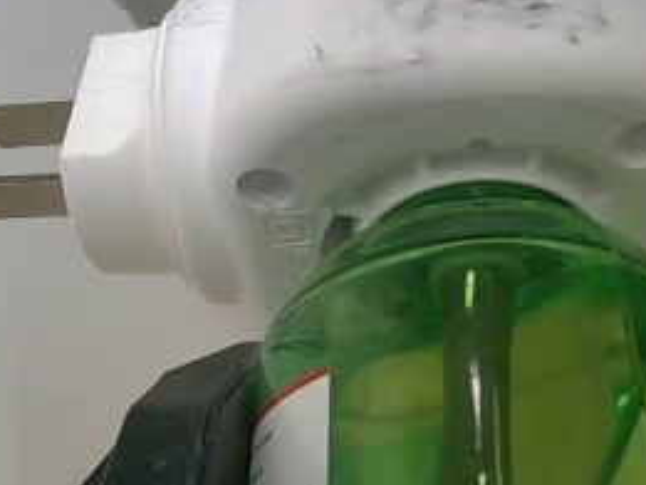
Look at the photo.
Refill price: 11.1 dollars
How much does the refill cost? 11.1 dollars
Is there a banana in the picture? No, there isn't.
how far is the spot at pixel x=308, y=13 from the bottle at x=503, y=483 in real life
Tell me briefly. 46mm
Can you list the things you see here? A white plastic device with two flat metal prongs, a green see-through bottle with a label, and a black gripper part.
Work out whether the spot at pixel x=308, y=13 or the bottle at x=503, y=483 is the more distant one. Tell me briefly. It's the spot at pixel x=308, y=13.
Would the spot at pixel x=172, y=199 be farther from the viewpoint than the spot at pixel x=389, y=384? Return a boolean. true
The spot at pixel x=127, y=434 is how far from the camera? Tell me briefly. The depth is 75mm.
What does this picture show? It is a close-up of a white plug-in device with a green translucent bottle fitted into it, next to a dark gripper finger.
